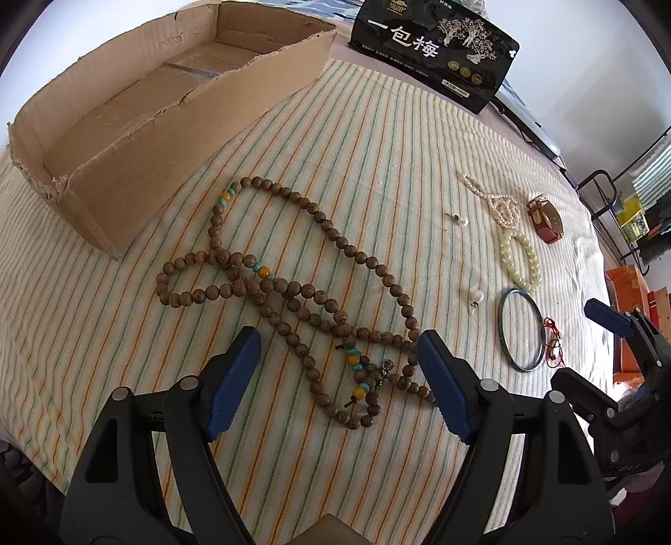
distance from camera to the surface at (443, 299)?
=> 0.15 m or so.
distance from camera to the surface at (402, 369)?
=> 0.12 m or so.
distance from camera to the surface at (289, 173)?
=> 0.15 m or so.
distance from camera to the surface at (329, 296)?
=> 0.13 m or so.
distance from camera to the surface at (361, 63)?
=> 0.27 m or so.
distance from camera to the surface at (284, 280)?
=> 0.12 m or so.
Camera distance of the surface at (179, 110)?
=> Roughly 0.08 m.
